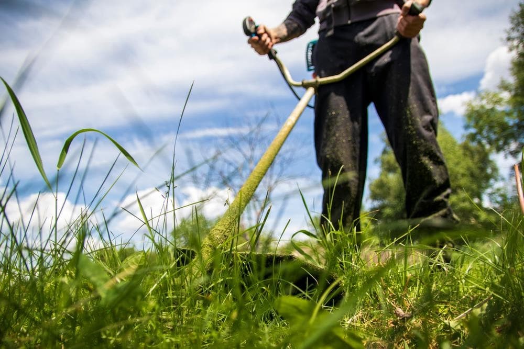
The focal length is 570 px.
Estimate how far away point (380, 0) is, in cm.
205.3
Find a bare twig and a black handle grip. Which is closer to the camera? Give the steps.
Bare twig: pixel (472, 308), depth ≈ 115.3 cm
Black handle grip: pixel (253, 32), depth ≈ 213.5 cm
Comparison: 115.3 < 213.5
Closer: bare twig
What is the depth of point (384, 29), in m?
2.034
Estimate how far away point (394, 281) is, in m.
1.349
